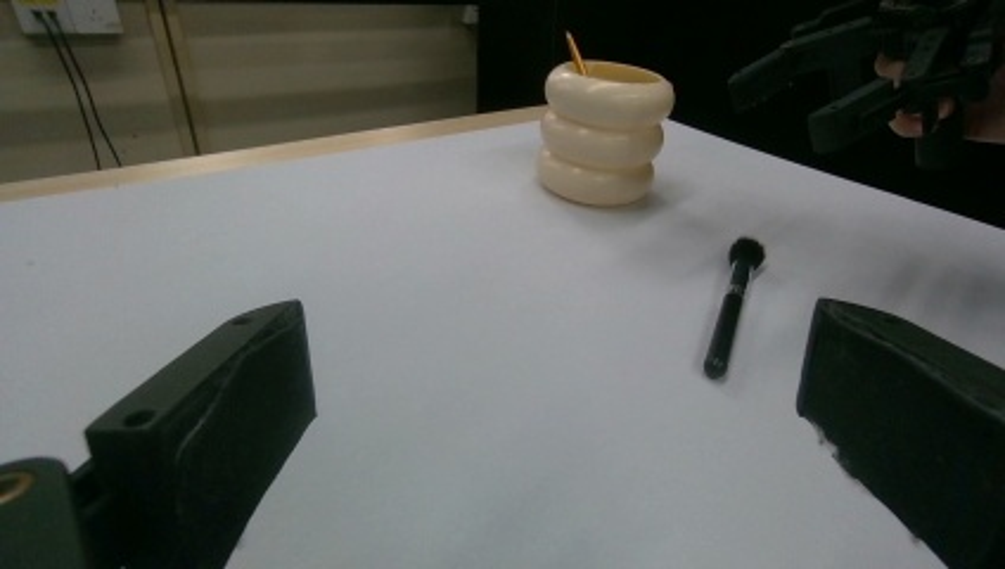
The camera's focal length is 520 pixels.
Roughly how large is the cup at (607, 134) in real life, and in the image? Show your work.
True span: about 9.9 cm
Edge pixels: (540, 126), (663, 141)
Span in pixels = sqrt((663 - 540)^2 + (141 - 126)^2) = 124 px
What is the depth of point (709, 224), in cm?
42.1
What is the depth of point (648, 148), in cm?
40.7
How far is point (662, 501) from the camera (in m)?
0.204
